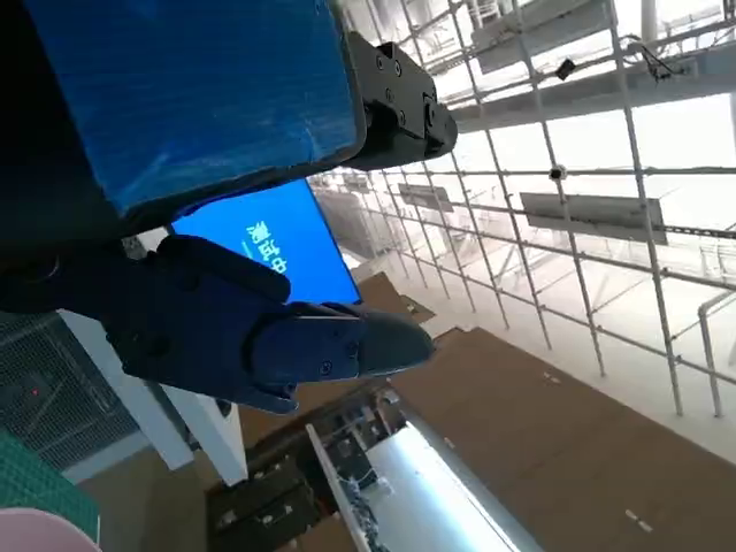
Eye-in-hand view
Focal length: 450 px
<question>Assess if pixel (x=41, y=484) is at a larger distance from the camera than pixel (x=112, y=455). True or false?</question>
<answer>False.</answer>
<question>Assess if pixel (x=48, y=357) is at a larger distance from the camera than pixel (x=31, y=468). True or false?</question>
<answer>True.</answer>
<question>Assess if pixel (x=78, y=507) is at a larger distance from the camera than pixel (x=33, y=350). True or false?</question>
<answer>False.</answer>
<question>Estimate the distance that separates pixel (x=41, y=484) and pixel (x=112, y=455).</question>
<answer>It comes to 84.1 cm.</answer>
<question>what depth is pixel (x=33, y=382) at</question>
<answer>Around 115.1 cm.</answer>
